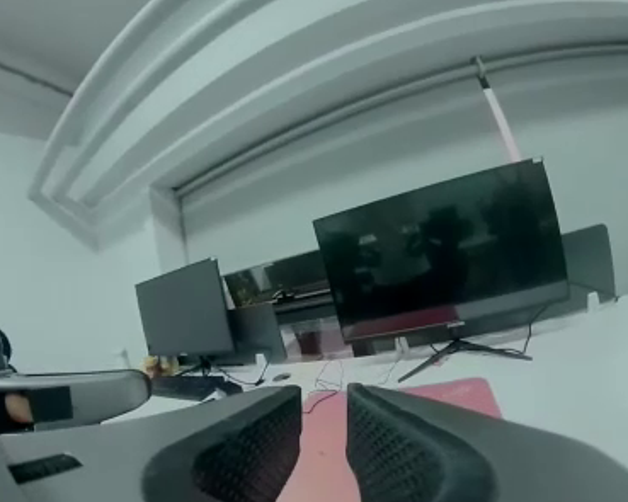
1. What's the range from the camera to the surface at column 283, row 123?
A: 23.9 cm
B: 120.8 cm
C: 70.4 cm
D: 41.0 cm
B
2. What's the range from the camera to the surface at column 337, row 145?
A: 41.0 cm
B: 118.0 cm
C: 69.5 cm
B
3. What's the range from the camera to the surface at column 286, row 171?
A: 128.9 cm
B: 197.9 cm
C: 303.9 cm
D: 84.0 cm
A
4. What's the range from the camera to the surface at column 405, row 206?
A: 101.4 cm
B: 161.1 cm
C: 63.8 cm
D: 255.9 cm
C
